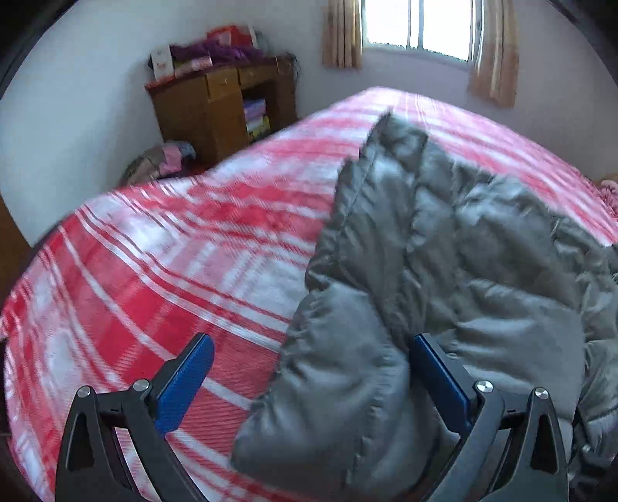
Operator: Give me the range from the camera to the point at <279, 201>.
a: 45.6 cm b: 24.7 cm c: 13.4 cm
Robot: b
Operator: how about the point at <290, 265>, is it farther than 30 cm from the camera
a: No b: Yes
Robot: a
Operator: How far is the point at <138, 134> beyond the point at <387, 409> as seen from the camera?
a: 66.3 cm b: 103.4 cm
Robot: b
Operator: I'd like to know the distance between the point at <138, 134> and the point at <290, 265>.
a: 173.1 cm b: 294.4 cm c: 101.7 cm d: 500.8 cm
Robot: a
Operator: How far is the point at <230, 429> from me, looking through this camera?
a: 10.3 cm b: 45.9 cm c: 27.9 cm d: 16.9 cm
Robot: a
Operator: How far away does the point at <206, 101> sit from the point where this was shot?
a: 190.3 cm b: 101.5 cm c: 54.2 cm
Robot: b
